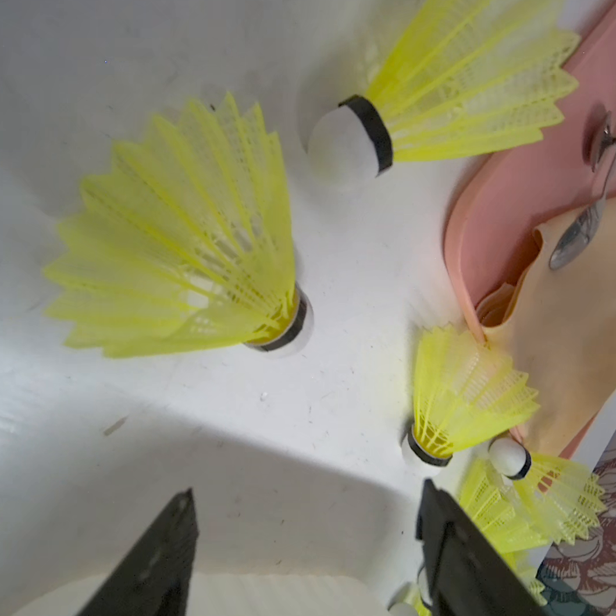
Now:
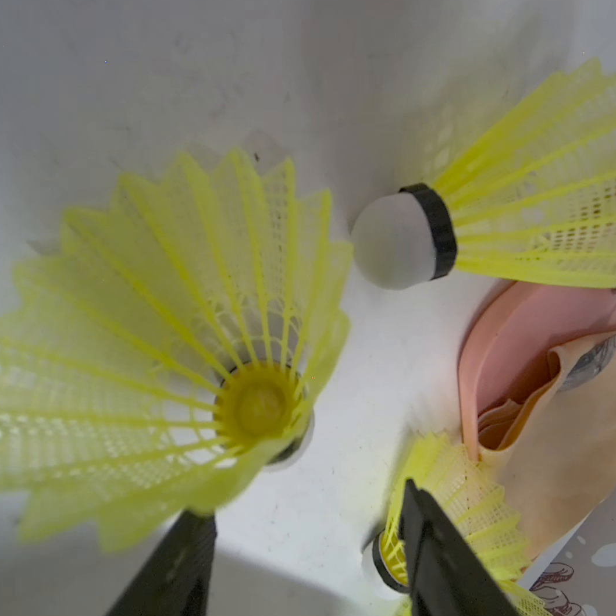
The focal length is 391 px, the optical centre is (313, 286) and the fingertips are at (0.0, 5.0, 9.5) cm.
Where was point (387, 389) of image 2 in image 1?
[383, 290]
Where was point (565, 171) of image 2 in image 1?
[464, 46]
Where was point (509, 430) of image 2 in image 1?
[507, 310]
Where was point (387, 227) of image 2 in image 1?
[333, 139]
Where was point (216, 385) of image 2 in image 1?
[229, 300]
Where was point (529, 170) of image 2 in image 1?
[434, 54]
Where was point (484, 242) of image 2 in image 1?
[411, 127]
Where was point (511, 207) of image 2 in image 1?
[427, 90]
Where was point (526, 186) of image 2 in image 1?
[434, 69]
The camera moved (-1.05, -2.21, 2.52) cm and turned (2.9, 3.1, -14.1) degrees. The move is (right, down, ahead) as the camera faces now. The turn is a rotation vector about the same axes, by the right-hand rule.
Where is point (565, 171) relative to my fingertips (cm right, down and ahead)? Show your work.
Same point in image 1: (464, 46)
Lens distortion: small
Corrected for the turn = (464, 46) rotated by (-2.9, -3.1, 14.1) degrees = (485, 116)
Shift in x = 485 - 565 = -80 px
Pixels from centre = 485 - 313 = 172 px
Depth = (focal length · move right - pixels from centre · move ahead) / shift = (391 · (-1.05) - 172 · 2.52) / (-80) = (-410.55 - 433.44) / (-80) = -843.99 / (-80) = 10.5 cm
Right of the camera ≈ 6.7 cm
Down from the camera ≈ -2.9 cm
From the fingertips = (right, down, depth) - fingertips = (6.7, -2.9, 10.5) - (0.0, 5.0, 9.5) = (6.7, -7.9, 1.0) cm
Would the fingertips close on that exact spot? no
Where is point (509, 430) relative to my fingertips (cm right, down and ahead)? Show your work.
Same point in image 1: (507, 310)
Lens distortion: small, but non-square pixels can throw off triangulation
Depth by eye ≈ 20.6 cm
Right of the camera ≈ 10.3 cm
Down from the camera ≈ 7.1 cm
From the fingertips = (right, down, depth) - fingertips = (10.3, 7.1, 20.6) - (0.0, 5.0, 9.5) = (10.3, 2.1, 11.1) cm
Would the fingertips close on that exact spot? no
